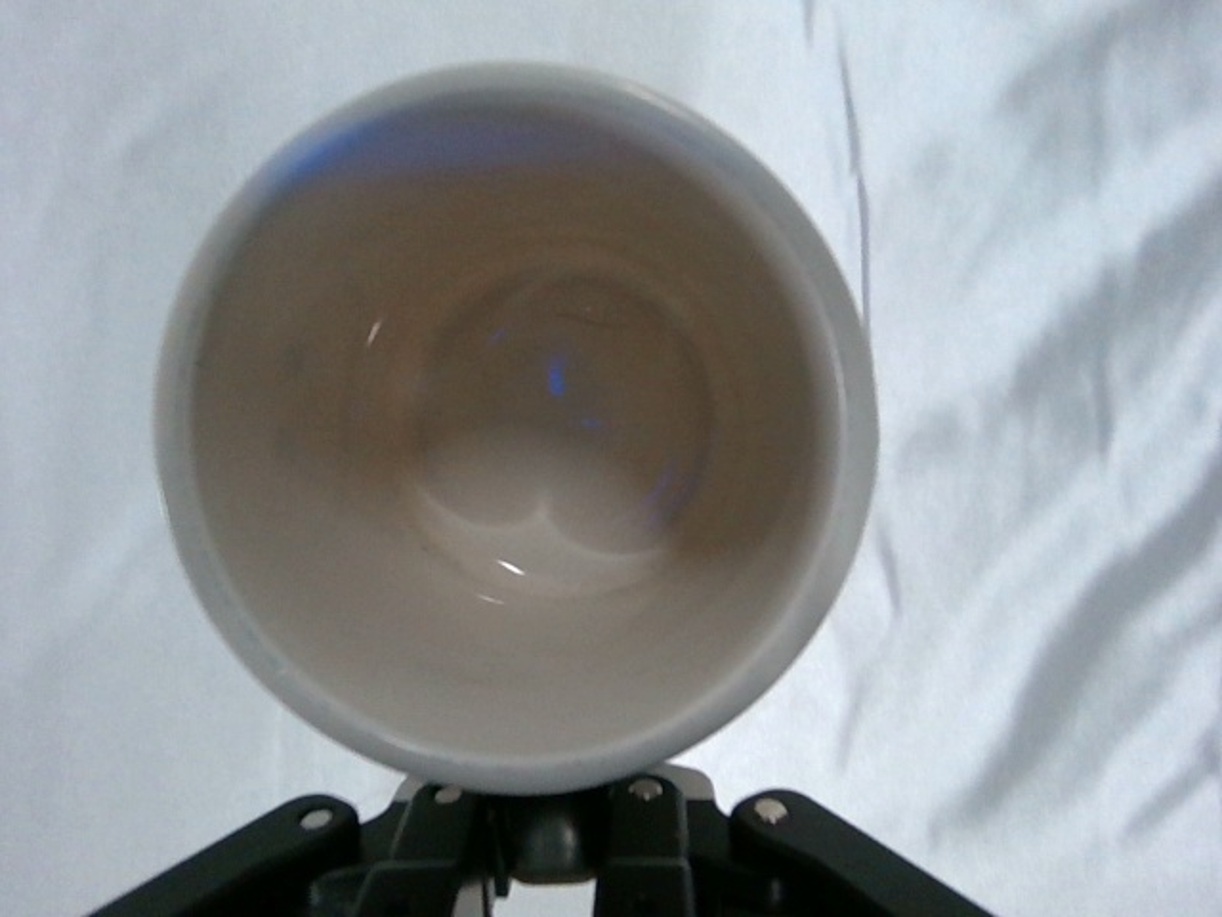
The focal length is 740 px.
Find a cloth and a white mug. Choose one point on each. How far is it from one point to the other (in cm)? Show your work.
Cloth: at (1003, 696), depth ≈ 25.3 cm
White mug: at (520, 419), depth ≈ 18.0 cm
Difference in the image plane ≈ 18.2 cm
Depth difference = 25.3 − 18.0 = 7.3 cm
Distance = √(difference in the image plane² + depth difference²) = √(18.2² + 7.3²) = 19.6 cm
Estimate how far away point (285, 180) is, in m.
0.101
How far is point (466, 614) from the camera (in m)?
0.151
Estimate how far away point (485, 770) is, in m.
0.099
